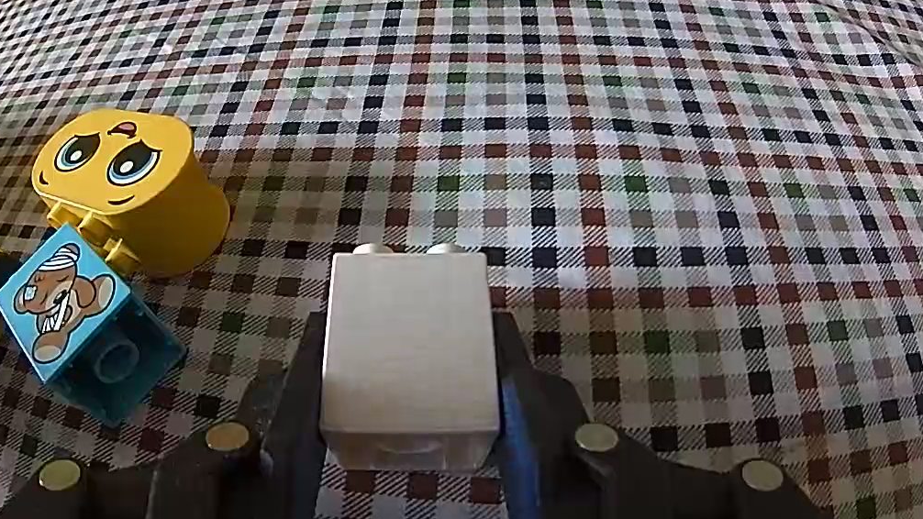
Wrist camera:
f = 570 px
Which side of the photo, bottom or top, should a crop start from so that the bear block located at x=78, y=324 disappears before the face block located at x=133, y=186?
bottom
In the camera image, which one lacks the other on its right side: the white block located at x=411, y=351 or the bear block located at x=78, y=324?
the white block
Sliding the face block located at x=133, y=186 straight sideways out of the frame, which way is the longer trip, right or left?
right
Someone sees this photo reflected in a mirror. Which half, left or right, should they look at to find the bear block located at x=78, y=324?
right
Of the left or right border of the picture, which does the checked cloth located at x=674, y=149 sit nearer to?
right
